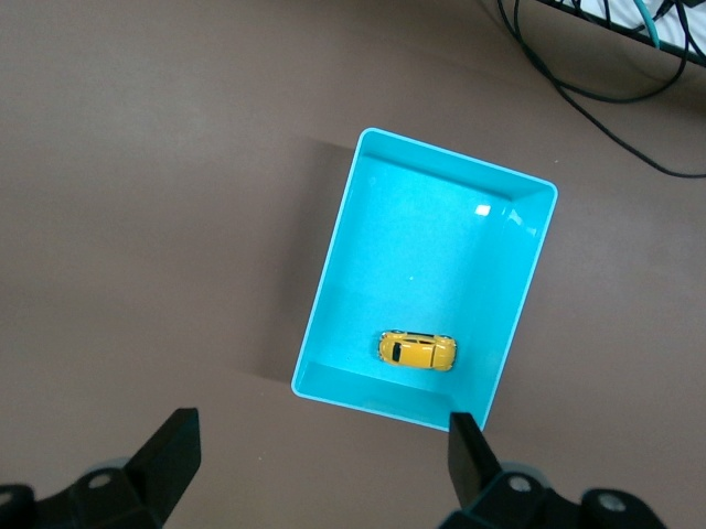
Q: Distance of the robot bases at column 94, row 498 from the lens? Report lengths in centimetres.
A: 9.9cm
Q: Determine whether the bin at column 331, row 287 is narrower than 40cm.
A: yes
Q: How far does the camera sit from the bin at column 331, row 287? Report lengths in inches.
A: 23.1in
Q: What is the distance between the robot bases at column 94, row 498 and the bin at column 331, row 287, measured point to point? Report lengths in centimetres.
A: 48.9cm
